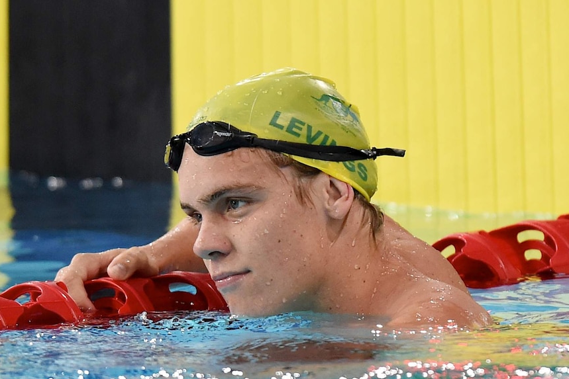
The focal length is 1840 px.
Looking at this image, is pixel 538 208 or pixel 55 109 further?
pixel 55 109

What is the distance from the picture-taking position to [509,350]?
3895mm

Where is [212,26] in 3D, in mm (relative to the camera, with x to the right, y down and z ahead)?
(-715, -1635, 18359)

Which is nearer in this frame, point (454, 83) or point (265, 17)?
point (454, 83)

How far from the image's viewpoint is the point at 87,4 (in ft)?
70.6

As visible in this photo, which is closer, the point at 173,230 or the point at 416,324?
the point at 416,324

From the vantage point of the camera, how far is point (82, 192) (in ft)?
63.9

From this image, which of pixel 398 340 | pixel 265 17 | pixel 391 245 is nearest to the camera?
pixel 398 340

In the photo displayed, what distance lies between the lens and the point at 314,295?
4.66 meters

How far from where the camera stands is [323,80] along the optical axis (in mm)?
5043

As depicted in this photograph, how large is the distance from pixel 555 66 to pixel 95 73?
887cm

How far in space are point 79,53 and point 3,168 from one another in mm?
2094

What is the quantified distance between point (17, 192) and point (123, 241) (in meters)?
8.63

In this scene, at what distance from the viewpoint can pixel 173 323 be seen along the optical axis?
5180 millimetres

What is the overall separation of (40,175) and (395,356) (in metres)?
18.8

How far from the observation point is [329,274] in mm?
4625

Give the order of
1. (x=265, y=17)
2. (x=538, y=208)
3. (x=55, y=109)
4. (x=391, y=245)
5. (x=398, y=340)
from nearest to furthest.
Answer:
(x=398, y=340) → (x=391, y=245) → (x=538, y=208) → (x=265, y=17) → (x=55, y=109)

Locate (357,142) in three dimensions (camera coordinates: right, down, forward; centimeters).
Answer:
(19, -12, 488)

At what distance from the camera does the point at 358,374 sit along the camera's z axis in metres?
3.54

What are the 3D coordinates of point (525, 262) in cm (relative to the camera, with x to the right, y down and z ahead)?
(102, 31, 775)

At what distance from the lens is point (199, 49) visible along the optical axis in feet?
61.6

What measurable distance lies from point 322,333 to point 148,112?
1593cm

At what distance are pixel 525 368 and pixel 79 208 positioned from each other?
41.6ft
